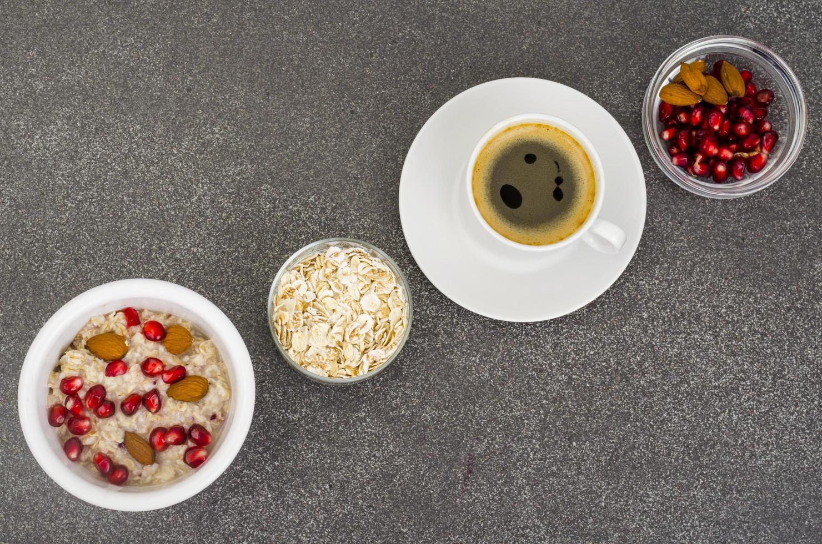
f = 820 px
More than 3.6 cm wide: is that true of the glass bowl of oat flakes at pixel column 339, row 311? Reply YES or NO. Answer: YES
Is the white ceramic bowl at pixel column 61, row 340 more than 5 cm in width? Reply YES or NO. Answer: YES
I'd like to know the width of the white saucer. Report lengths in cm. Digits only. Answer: 14.7
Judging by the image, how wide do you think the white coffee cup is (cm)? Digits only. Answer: 7.3
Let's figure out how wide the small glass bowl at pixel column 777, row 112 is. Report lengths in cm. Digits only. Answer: 10.5
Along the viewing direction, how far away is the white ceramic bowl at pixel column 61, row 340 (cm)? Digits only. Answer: 44.7
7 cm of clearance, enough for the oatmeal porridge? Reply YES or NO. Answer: NO
